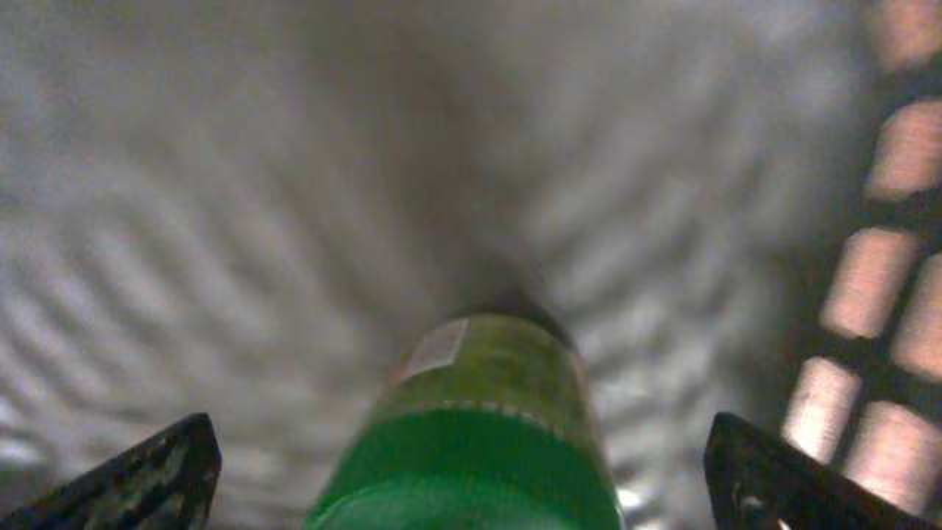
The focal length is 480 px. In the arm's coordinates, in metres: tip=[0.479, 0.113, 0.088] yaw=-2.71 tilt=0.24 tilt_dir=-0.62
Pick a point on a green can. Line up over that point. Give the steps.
Green can: at (473, 455)
Spot straight below the gripper: (465, 438)
Error right in the picture ≈ 0.002 m
Error up in the picture ≈ 0.002 m
Picture right, in the arm's axes = (cos(yaw), sin(yaw)) = (cos(-2.71), sin(-2.71)) = (-0.908, -0.418)
Picture up, in the arm's axes = (-sin(yaw), cos(yaw)) = (0.418, -0.908)
Move = error right × picture right + error up × picture up = 0.002 × (-0.908, -0.418) + 0.002 × (0.418, -0.908) = (-0.001, -0.003) m
Goal = tip + move = (0.479, 0.113) + (-0.001, -0.003) = (0.478, 0.110) m
Distance to move = √((-0.001)² + (-0.003)²) = 0.003 m
Lined up before moving (within 0.02 m)? 0.003 < 0.02, so yes
